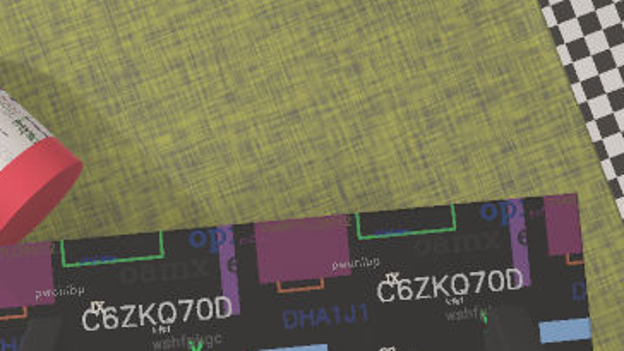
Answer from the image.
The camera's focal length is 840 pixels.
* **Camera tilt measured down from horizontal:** 84°
